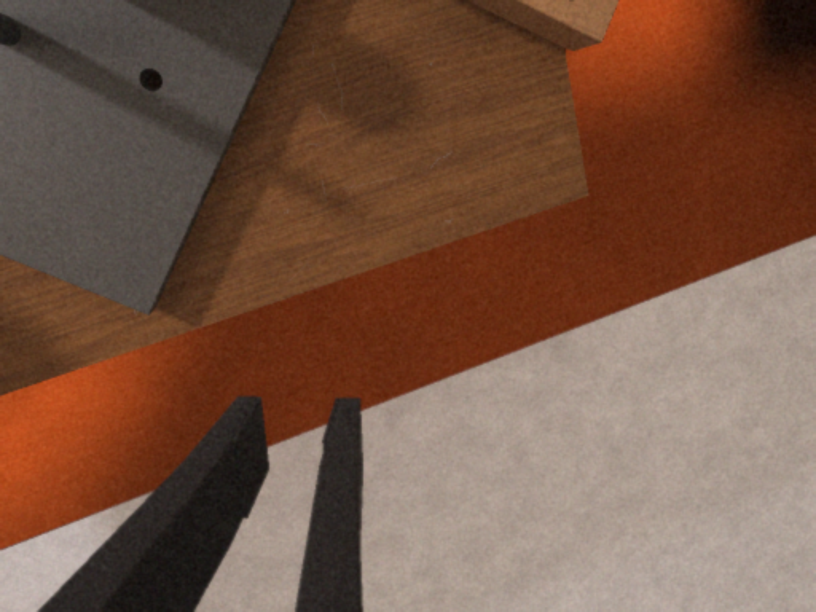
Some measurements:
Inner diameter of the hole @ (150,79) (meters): 0.008
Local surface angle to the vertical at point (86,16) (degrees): 90
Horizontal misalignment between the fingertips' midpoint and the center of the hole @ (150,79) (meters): 0.098
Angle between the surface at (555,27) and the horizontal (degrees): 89
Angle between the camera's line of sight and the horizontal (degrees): 69
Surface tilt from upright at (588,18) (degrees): 90
